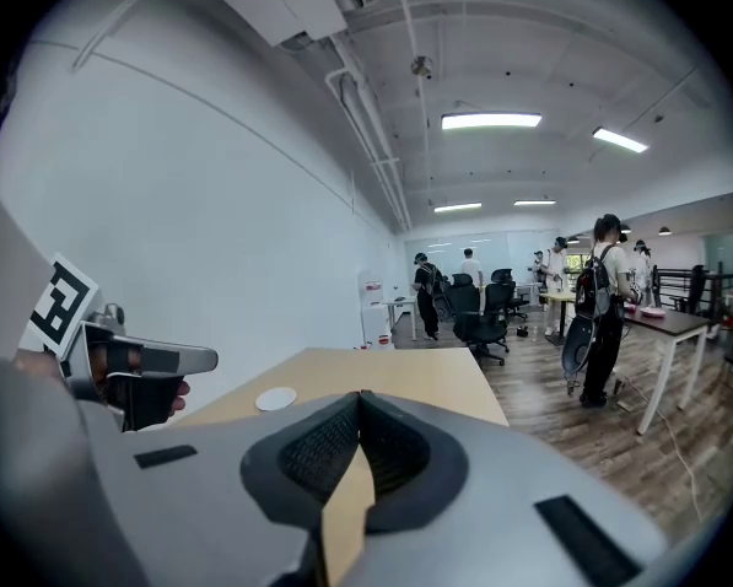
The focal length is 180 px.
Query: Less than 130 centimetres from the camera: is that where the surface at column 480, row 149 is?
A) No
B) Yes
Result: A
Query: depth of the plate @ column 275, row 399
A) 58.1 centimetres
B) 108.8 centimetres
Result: A
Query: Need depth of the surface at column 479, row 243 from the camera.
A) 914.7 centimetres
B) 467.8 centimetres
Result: B
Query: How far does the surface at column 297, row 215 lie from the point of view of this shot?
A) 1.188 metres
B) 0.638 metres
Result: A
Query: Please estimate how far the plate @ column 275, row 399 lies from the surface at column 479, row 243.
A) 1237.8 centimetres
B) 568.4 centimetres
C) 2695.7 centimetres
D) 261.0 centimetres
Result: B
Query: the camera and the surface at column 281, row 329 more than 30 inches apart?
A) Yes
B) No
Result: A
